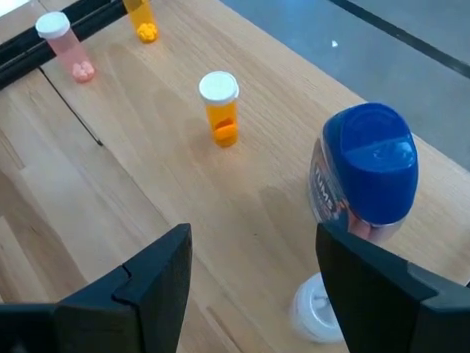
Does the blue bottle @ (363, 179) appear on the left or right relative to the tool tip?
That's right.
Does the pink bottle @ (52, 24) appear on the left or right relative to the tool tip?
That's left.
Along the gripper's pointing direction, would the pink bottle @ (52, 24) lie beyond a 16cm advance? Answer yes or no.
Yes
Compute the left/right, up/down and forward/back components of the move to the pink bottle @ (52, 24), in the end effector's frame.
You'd move 15.8cm left, 8.4cm up and 20.1cm forward.
